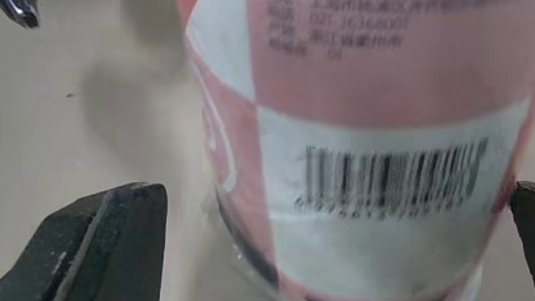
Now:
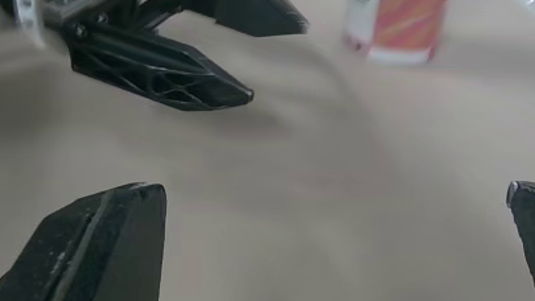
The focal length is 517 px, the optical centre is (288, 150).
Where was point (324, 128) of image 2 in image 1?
hidden
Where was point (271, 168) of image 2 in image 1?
hidden
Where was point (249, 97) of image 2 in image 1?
moved
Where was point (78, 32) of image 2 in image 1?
moved
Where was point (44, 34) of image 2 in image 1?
moved
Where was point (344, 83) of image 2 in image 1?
out of view
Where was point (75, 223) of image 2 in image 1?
on the gripper
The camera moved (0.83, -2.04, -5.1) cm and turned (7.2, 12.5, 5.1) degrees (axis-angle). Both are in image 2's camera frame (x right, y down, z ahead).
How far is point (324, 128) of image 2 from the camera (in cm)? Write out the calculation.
Same point in image 1: hidden, so can't triangulate
Depth ≈ 26.3 cm
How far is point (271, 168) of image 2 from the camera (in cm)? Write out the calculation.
Same point in image 1: hidden, so can't triangulate
Depth ≈ 23.2 cm
